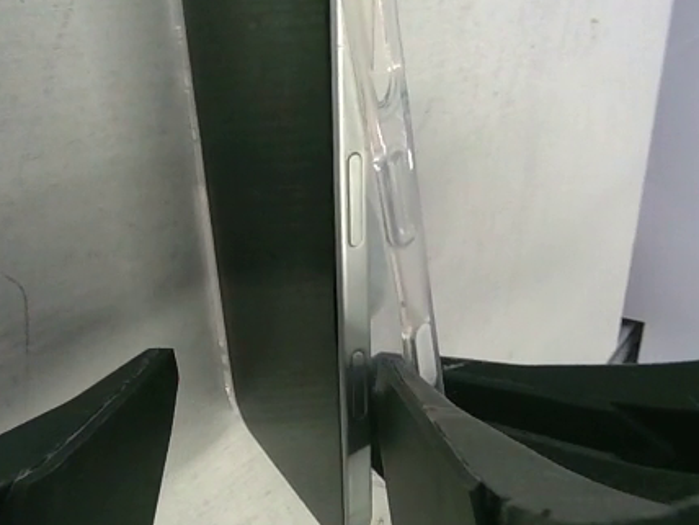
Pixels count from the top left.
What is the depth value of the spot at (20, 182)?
The camera is 5.4 inches from the spot at (20, 182).
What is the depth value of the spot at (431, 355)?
The camera is 6.0 inches from the spot at (431, 355).
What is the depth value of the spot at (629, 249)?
The camera is 24.1 inches from the spot at (629, 249).
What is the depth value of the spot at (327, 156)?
The camera is 5.1 inches from the spot at (327, 156).
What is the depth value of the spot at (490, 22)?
The camera is 11.8 inches from the spot at (490, 22).
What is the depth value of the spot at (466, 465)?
The camera is 3.3 inches from the spot at (466, 465).
